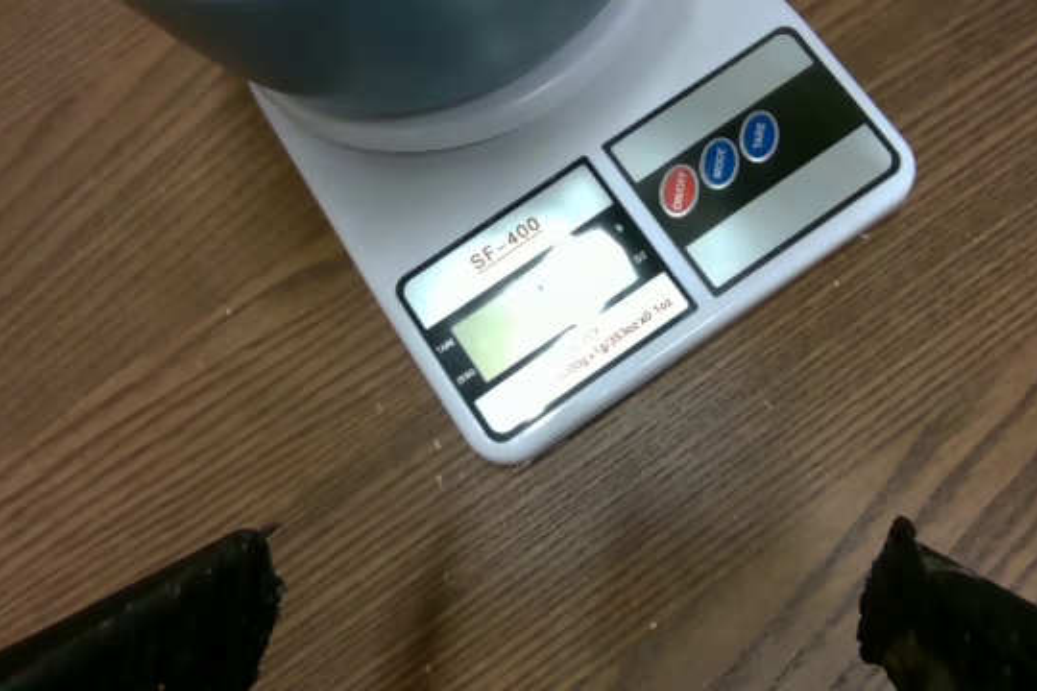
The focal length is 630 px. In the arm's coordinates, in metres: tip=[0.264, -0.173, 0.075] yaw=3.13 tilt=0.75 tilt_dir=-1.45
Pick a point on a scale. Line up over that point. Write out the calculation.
Scale: at (600, 250)
Going straight down, the gripper lands at: (615, 551)
Gap right in the image: about -0.002 m
Gap up in the image: about 0.082 m
Image right, in the arm's axes = (cos(yaw), sin(yaw)) = (cos(3.13), sin(3.13)) = (-1.000, 0.012)
Image up, in the arm's axes = (-sin(yaw), cos(yaw)) = (-0.012, -1.000)
Move = gap right * image right + gap up * image up = -0.002 * (-1.000, 0.012) + 0.082 * (-0.012, -1.000) = (0.001, -0.082) m
New position = tip + move = (0.264, -0.173) + (0.001, -0.082) = (0.265, -0.255) m
Distance to move = sqrt(0.001^2 + (-0.082)^2) = 0.082 m
Lined up already (within 0.02 m)? 0.082 >= 0.02, so no
